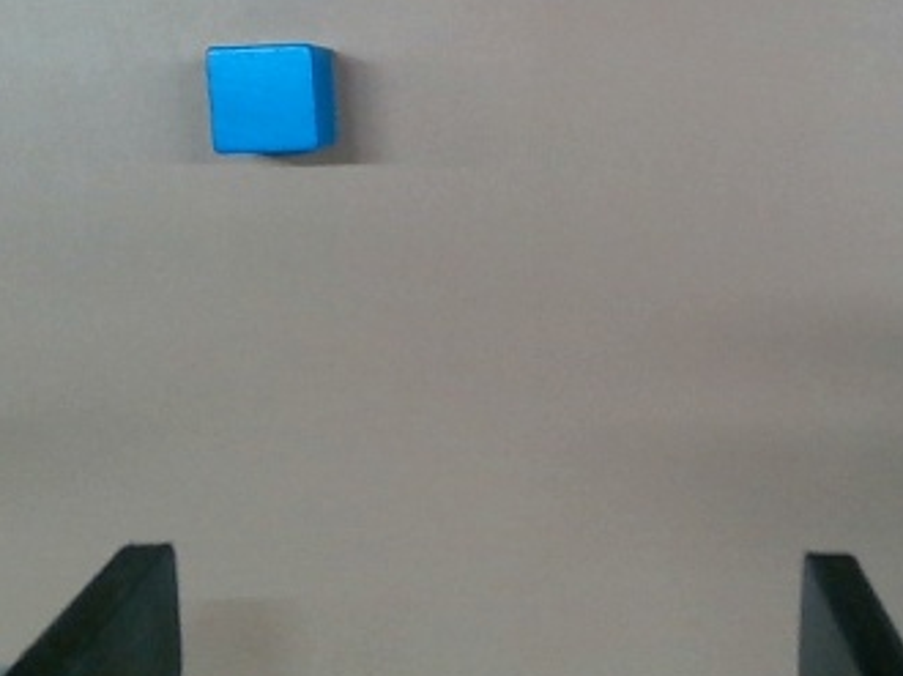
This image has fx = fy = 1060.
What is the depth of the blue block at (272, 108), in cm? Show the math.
Actual span ~ 5.0 cm
Opposite edges: (272, 45), (272, 154)
Apparent span = 154 - 45 = 109 px
Distance = focal length * actual span / apparent span = 1060 * 5.0 / 109 = 48.6 cm
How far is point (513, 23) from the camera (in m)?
0.536
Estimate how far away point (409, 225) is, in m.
0.545
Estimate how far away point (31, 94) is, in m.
0.531
